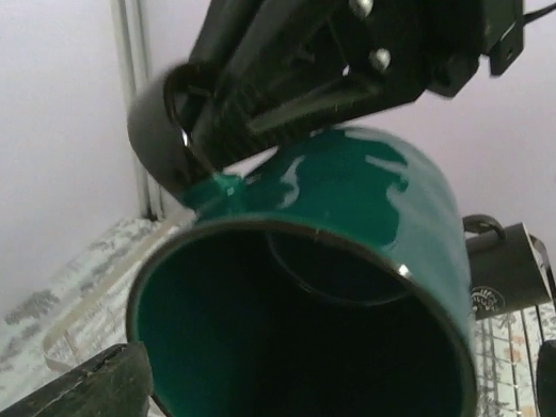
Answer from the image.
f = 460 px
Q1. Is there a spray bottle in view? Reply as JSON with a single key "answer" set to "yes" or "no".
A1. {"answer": "no"}

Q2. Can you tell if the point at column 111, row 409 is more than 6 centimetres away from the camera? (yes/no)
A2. yes

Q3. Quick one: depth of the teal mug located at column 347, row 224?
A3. 9.5 centimetres

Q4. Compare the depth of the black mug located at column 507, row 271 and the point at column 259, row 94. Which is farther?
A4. the black mug located at column 507, row 271

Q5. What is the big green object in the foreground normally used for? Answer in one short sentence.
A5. It is normally used for drinking beverages such as coffee or tea.

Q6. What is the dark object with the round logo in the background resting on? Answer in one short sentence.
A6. It is resting on a metal wire rack.

